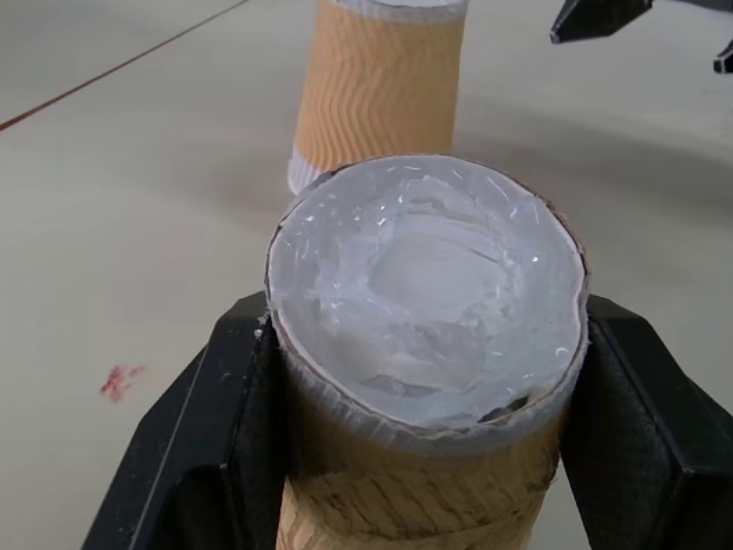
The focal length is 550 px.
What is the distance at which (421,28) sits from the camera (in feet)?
0.591

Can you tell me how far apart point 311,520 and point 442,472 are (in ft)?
0.084

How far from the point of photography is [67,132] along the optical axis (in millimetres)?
239

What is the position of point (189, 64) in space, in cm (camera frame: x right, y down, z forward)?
(-9.9, -11.8, 30.2)

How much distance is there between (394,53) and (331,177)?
0.107 metres

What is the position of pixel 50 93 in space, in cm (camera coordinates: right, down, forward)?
(-15.4, -8.9, 26.2)

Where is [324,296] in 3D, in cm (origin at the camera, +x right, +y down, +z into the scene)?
(-0.6, 0.3, 7.8)

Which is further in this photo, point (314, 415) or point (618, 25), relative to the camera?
point (618, 25)

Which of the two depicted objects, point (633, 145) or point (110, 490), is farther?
point (633, 145)

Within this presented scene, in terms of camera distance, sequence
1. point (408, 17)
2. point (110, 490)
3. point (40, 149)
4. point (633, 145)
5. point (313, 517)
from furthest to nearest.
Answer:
point (633, 145) > point (40, 149) > point (408, 17) > point (313, 517) > point (110, 490)

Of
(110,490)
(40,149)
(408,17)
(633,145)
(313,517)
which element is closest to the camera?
(110,490)

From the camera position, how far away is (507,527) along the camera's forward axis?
0.254 feet

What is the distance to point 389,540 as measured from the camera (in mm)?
75

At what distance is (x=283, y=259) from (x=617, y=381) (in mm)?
48

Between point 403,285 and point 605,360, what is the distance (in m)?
0.030

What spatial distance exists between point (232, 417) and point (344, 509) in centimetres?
2.3

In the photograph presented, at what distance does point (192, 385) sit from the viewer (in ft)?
0.222

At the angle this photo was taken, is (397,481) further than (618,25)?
No

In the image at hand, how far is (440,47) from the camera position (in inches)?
7.44

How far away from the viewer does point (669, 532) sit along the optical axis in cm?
6.3

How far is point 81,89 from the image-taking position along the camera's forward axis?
26.7 cm

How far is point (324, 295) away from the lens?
78mm

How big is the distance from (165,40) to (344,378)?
318 mm
